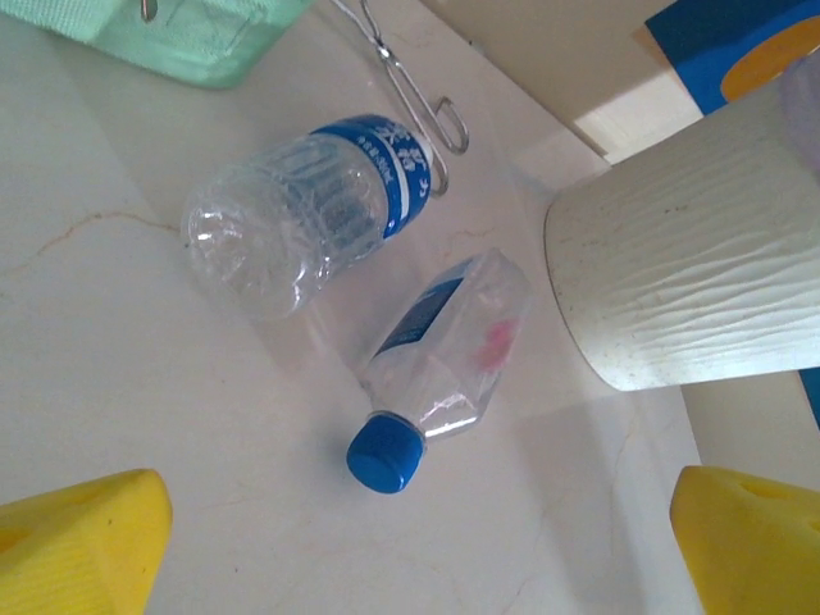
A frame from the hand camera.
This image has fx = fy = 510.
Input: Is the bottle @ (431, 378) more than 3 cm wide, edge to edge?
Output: Yep
